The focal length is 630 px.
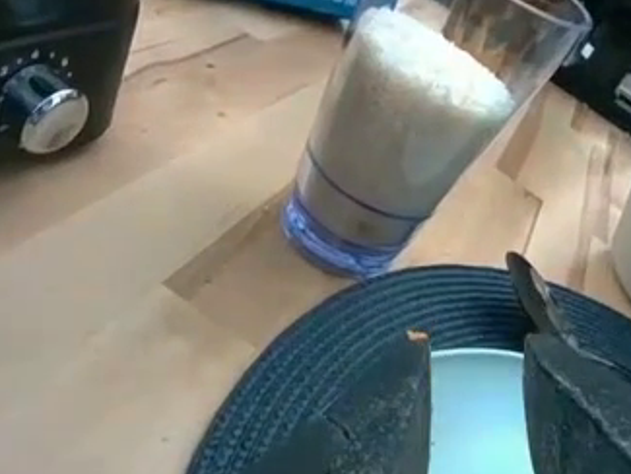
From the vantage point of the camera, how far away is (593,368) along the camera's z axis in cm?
8.5

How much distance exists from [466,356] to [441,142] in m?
0.089

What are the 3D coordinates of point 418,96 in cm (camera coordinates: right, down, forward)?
(3.8, -5.2, 23.0)

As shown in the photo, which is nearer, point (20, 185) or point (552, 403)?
point (552, 403)

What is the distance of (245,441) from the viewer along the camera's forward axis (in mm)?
212

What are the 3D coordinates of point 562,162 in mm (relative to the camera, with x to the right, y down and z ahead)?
(210, -64, 512)

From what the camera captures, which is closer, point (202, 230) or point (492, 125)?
point (492, 125)

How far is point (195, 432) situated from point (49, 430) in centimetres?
4.2

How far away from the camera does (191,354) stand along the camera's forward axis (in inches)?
9.22

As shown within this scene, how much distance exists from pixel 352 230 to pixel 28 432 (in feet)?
0.462

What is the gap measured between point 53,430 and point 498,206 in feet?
0.972

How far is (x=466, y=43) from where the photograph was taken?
214 millimetres

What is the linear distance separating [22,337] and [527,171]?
14.29 inches

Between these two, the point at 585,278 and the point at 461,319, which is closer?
the point at 461,319

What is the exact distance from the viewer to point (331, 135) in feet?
0.849

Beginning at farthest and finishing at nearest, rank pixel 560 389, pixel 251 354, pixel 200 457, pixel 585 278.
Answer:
pixel 585 278 > pixel 251 354 > pixel 200 457 > pixel 560 389

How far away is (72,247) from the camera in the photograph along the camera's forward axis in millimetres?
250

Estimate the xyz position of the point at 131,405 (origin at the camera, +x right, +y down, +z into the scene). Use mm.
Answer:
(-58, 54, 213)

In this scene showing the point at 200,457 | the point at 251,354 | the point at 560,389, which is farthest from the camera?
the point at 251,354

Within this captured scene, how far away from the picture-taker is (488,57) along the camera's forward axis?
215mm

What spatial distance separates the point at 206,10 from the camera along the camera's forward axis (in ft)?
1.412

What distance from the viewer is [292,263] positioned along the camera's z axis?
0.949 feet

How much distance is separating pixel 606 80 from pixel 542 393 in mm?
657
